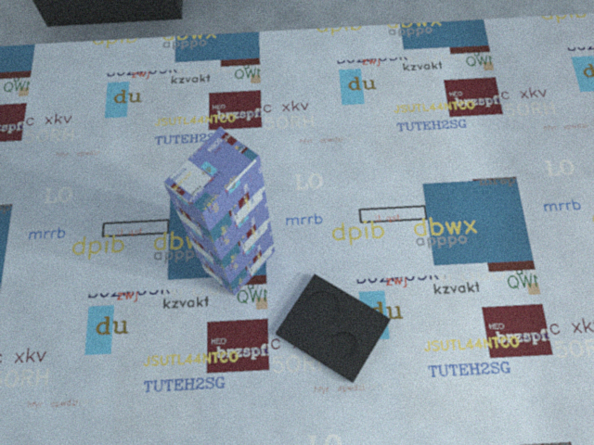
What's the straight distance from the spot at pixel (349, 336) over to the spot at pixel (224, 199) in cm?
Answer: 25.9 cm
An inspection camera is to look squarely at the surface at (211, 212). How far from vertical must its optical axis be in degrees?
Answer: 89 deg
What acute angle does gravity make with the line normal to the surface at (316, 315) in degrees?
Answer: 0 deg
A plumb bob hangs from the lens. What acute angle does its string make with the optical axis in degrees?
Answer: 24 deg
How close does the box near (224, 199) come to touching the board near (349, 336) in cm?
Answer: 5.8 cm
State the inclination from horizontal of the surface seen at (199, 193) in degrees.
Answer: 0 deg
